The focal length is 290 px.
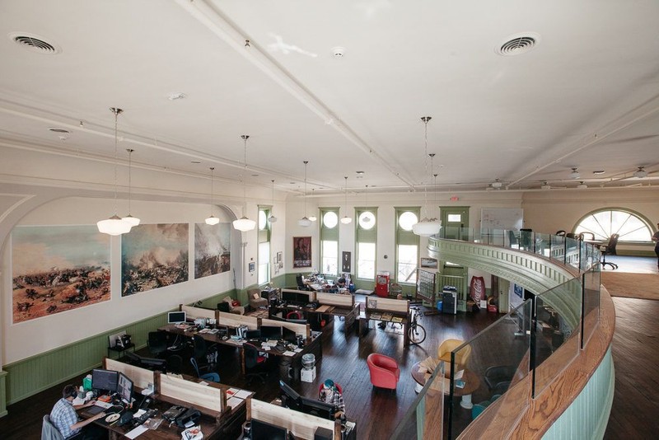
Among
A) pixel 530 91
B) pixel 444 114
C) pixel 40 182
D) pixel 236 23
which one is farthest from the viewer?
pixel 40 182

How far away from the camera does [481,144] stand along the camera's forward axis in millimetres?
6102

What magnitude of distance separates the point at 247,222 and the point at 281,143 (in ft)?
6.14

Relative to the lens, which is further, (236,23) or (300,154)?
(300,154)

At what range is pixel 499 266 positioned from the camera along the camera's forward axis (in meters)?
9.52

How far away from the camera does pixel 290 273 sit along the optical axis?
1739 cm

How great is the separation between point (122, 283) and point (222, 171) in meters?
4.59

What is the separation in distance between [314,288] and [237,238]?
15.7 ft

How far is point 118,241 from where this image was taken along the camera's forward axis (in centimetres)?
883

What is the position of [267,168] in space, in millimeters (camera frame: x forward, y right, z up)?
(9055, -1931, 1599)

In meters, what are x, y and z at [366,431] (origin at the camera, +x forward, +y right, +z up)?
(6.13, 0.79, -4.44)

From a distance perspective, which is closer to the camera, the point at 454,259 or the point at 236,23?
the point at 236,23

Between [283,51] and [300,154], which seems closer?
[283,51]

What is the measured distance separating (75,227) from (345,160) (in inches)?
295

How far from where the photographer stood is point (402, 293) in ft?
54.2

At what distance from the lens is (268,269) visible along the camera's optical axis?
15727 mm

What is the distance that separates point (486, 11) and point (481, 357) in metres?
2.56

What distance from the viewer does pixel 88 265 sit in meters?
8.13

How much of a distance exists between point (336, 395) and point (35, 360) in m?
7.28

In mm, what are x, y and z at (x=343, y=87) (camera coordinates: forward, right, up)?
(3477, 172, 1576)

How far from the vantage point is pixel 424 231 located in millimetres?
5852

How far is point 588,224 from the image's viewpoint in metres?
13.9

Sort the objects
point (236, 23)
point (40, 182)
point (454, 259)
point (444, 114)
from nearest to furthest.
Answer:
point (236, 23)
point (444, 114)
point (40, 182)
point (454, 259)
